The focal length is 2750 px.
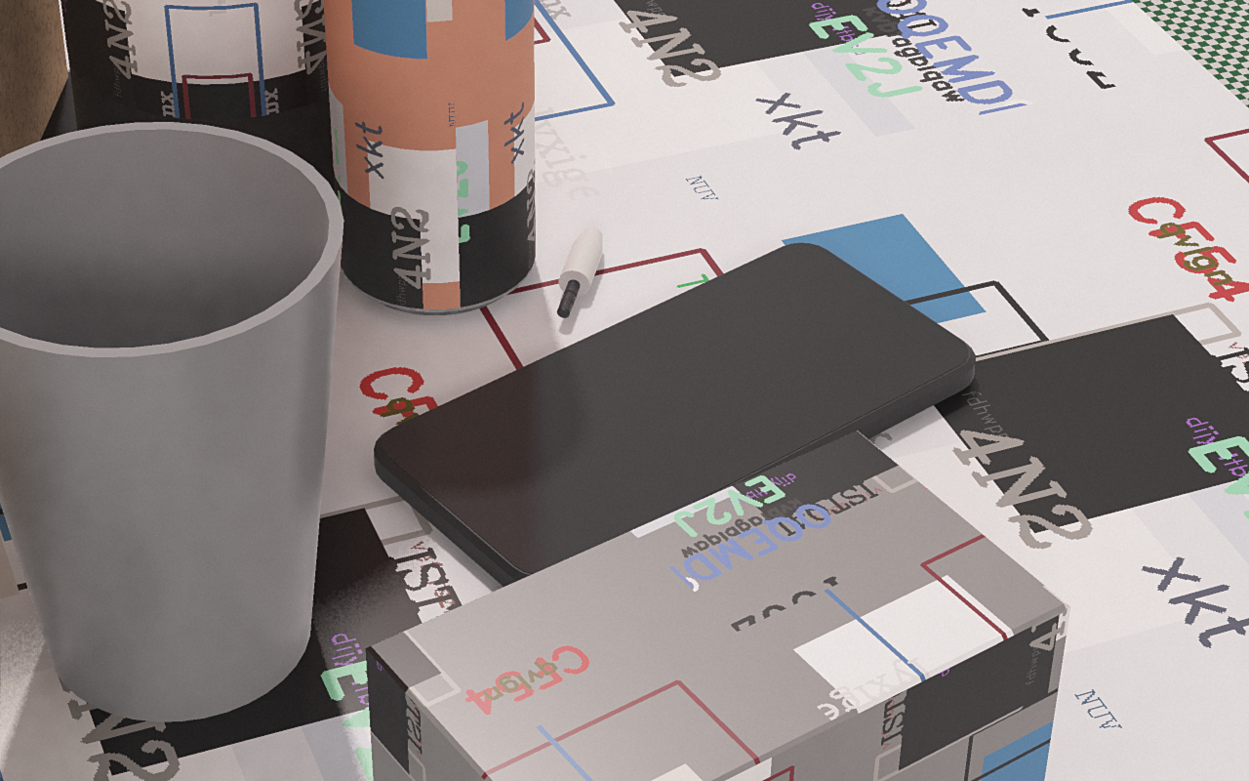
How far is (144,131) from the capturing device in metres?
0.595

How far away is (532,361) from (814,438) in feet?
0.269

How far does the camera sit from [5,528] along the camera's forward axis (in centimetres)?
65.8

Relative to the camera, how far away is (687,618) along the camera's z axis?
527 mm

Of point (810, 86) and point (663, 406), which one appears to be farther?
point (810, 86)

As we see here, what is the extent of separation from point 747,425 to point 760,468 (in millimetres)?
17

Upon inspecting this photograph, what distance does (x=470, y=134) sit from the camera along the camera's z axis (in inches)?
27.27

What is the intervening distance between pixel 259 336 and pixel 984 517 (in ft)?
0.678

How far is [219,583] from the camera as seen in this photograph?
22.86 inches

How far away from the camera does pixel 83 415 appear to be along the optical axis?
21.32 inches

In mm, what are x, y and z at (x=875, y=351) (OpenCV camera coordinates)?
(64, -10, 705)

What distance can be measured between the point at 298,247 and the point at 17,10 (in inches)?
8.28

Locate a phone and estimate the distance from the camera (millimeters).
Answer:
[669,409], 685 millimeters

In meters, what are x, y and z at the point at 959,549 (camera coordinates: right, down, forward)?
(0.066, 0.031, 0.544)

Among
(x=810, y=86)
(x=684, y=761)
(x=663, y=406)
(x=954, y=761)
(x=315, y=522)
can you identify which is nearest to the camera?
(x=684, y=761)

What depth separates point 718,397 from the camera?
689 millimetres

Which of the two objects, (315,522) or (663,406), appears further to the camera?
(663,406)

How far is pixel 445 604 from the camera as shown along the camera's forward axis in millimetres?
639
